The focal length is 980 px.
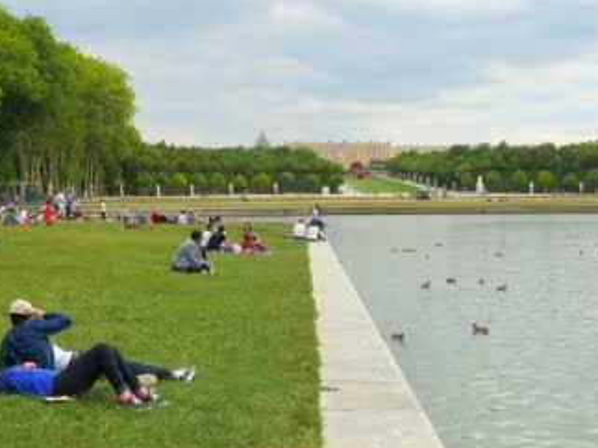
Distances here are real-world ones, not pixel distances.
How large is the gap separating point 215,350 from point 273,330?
2.06 m

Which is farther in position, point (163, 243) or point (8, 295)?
point (163, 243)

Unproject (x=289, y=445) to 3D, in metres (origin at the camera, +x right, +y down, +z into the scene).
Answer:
(-0.07, 1.78, 7.87)

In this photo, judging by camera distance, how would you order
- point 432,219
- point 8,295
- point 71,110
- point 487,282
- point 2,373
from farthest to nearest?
point 71,110 → point 432,219 → point 487,282 → point 8,295 → point 2,373

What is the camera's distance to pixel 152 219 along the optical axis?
48323 millimetres

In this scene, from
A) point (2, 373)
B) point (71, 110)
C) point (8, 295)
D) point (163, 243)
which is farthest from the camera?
point (71, 110)

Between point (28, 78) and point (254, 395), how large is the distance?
58.7 metres

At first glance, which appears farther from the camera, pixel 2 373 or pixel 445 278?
pixel 445 278

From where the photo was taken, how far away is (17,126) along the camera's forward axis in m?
71.2

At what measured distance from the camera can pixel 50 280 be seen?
62.9ft

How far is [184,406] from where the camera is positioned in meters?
9.10

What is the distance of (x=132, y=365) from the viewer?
9.92 metres

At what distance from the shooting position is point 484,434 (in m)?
9.90

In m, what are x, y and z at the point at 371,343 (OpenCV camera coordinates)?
(0.99, 1.65, 13.53)

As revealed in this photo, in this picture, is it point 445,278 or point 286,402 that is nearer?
point 286,402

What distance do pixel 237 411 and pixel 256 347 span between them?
148 inches

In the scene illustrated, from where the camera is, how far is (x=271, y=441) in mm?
7997

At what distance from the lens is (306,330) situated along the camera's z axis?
14.4m

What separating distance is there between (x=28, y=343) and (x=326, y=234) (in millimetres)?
38477

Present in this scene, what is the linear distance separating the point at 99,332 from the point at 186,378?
11.1ft

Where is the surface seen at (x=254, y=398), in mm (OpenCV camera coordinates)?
(-436, 1718, 9614)

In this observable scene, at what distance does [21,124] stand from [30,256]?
48.7 m

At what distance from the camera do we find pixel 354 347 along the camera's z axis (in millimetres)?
13206
